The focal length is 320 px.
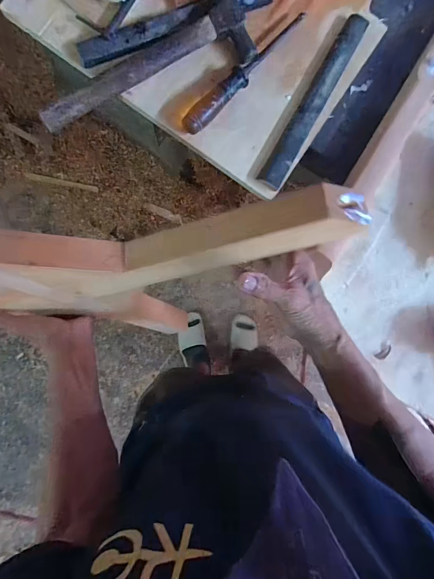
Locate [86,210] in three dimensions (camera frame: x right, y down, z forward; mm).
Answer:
(-523, -316, 1280)

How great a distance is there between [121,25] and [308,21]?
284 mm

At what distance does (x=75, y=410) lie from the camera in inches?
16.19

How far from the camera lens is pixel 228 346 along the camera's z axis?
4.314 ft

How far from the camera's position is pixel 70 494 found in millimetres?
356

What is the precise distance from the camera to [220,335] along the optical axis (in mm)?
1317

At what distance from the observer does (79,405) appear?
0.417 metres

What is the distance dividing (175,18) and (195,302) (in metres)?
0.957

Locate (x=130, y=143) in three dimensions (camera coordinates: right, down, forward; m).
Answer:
(-0.329, -0.552, 1.211)

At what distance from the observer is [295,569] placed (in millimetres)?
167

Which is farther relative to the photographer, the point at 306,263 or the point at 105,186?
the point at 105,186

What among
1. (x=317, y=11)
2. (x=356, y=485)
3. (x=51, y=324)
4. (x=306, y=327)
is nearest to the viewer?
(x=356, y=485)

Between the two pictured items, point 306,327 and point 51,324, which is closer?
point 306,327

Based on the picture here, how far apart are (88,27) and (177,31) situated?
0.132 m

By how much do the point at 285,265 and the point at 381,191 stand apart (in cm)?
24.9

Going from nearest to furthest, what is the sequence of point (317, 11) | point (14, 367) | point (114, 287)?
point (114, 287) → point (317, 11) → point (14, 367)

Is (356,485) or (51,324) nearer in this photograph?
(356,485)

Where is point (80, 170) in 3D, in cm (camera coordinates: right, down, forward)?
(-53.0, -46.3, 124.5)

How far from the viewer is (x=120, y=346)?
1.264 metres

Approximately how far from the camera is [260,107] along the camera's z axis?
1.633ft

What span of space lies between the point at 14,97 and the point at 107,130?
352 mm

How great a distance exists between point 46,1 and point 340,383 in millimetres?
656

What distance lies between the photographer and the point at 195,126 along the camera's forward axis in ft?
1.526
